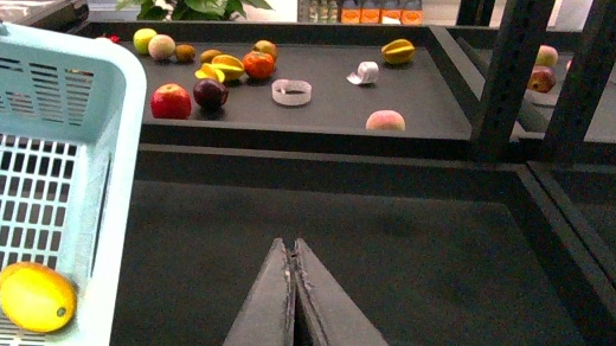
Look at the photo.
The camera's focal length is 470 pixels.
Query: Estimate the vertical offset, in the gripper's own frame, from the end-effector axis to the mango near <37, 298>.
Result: down: 268 mm
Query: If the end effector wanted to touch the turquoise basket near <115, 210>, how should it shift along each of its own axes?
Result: left: 106 mm, then down: 162 mm, then forward: 221 mm
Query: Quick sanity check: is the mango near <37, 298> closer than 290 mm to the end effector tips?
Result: no
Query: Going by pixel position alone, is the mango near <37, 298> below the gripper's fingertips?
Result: yes
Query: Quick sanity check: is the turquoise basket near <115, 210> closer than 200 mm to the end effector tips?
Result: no
